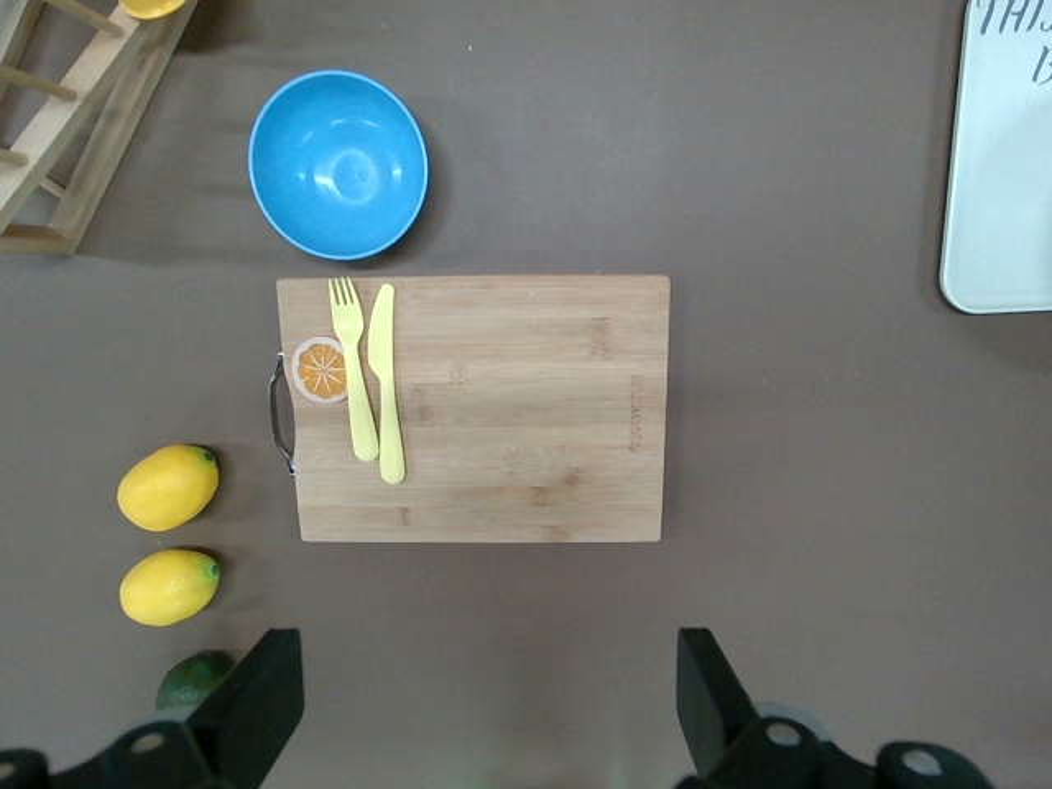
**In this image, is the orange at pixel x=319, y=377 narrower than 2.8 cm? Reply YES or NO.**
NO

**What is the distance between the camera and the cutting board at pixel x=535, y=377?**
54.7 cm

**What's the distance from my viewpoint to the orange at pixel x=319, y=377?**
54.5 cm

